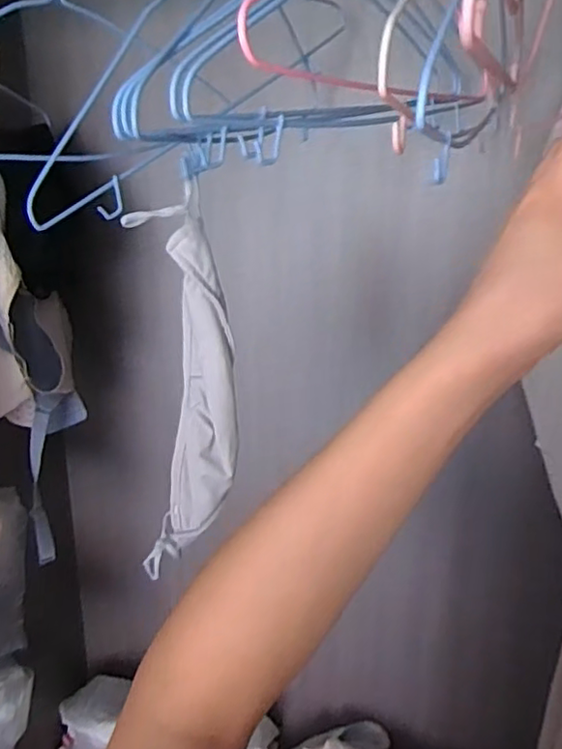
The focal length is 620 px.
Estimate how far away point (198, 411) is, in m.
0.43
